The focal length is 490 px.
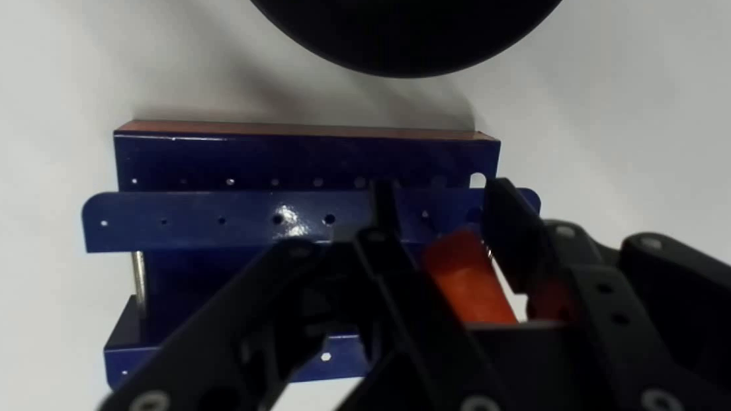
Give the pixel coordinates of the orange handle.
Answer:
[473,288]

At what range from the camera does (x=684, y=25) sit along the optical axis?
0.32 meters

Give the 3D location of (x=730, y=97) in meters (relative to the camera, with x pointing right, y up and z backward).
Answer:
(0.251, 0.074, -0.332)

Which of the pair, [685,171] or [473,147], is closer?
[473,147]

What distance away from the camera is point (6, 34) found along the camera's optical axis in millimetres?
259

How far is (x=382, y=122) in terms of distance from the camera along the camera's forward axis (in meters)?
0.30

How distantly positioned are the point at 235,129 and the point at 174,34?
7.0 centimetres

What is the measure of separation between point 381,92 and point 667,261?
0.21m

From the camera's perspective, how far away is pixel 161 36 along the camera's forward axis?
0.27 m

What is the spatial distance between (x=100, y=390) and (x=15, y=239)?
0.354ft

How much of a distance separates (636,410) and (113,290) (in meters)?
0.30

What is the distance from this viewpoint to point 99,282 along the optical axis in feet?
0.97

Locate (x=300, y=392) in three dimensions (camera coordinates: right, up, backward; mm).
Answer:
(-45, -129, -337)

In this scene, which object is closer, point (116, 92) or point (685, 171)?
point (116, 92)

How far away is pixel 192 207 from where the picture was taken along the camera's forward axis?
0.20 meters

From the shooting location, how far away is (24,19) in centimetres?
25.8

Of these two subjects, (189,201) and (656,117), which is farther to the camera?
(656,117)

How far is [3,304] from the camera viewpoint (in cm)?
29.0
